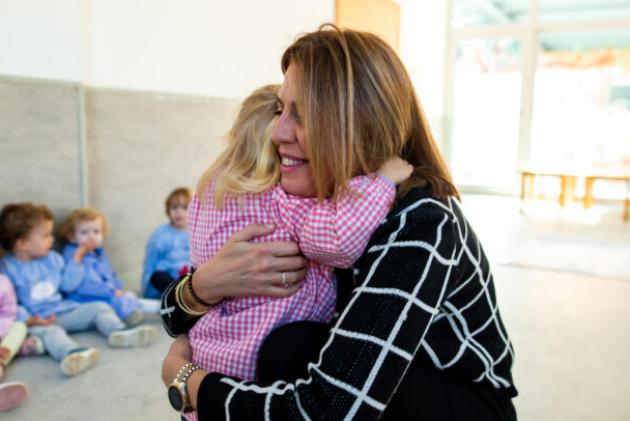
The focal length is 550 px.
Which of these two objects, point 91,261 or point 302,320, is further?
point 91,261

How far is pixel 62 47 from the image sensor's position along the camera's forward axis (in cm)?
277

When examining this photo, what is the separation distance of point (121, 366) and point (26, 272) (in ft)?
2.33

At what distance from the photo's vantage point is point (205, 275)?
1.14m

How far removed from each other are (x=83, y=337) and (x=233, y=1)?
8.34 feet

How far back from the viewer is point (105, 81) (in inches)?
120

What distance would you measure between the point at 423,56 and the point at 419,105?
6851 millimetres

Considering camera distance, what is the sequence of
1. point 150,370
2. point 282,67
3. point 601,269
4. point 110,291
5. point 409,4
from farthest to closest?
point 409,4
point 601,269
point 110,291
point 150,370
point 282,67

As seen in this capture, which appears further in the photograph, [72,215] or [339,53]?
[72,215]

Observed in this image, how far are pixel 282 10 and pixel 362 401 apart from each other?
163 inches

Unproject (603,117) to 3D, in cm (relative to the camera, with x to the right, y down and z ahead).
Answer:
(383, -123, 749)

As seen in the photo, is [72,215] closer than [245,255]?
No

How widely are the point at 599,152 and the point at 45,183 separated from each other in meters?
7.09

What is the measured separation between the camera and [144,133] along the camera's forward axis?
10.7ft

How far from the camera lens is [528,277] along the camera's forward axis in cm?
362

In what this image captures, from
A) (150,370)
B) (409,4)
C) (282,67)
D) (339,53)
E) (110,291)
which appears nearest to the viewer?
(339,53)

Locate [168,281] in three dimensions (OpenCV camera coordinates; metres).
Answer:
(-0.78, 0.38, 2.89)

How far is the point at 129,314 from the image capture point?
8.59 feet

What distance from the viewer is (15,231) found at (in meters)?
2.44

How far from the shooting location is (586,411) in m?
1.84

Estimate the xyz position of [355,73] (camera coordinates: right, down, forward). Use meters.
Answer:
(0.07, -0.23, 0.95)

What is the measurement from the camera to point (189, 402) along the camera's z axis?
0.99m

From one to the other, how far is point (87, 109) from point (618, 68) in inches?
277
